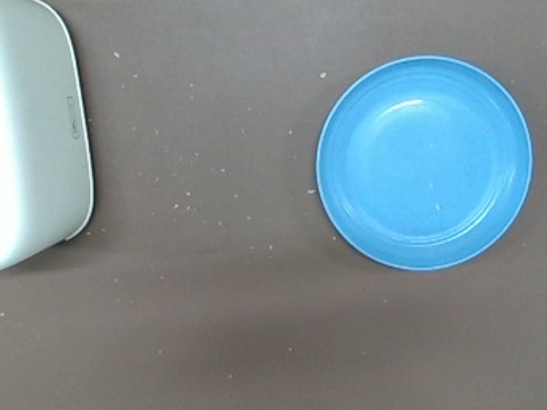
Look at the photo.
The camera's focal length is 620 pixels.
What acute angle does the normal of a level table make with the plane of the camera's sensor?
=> 81 degrees
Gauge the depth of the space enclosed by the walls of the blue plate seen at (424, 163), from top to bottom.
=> 1.6 cm
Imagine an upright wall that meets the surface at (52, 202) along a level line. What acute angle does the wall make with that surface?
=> 0 degrees
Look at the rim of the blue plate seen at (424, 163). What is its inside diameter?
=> 18.7 cm
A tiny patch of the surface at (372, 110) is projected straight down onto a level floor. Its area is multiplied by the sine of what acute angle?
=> 81 degrees
